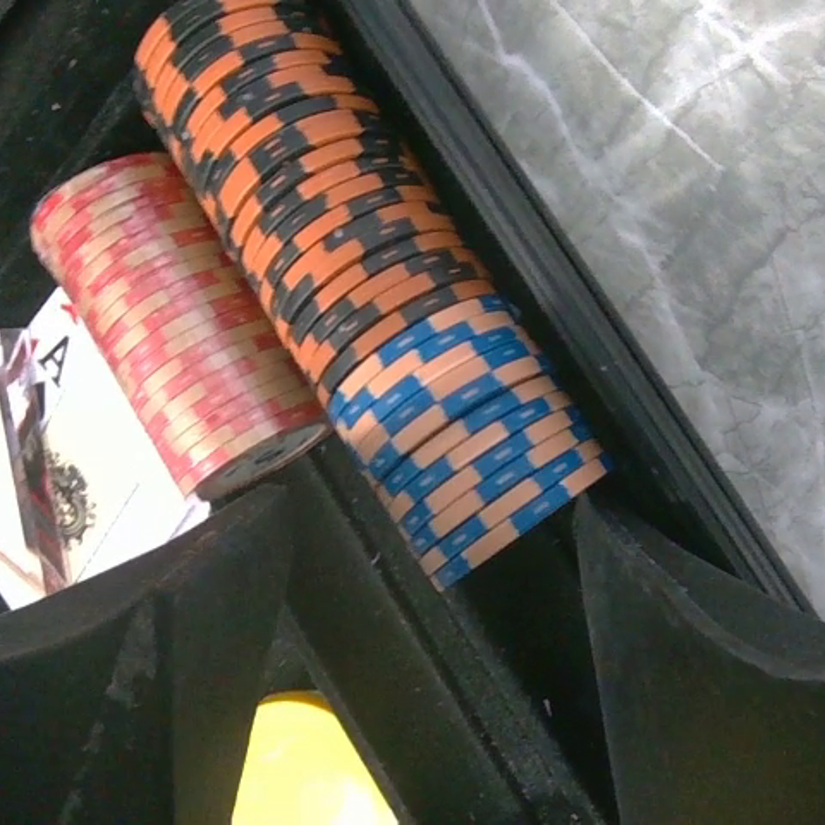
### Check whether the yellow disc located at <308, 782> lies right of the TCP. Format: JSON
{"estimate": false}

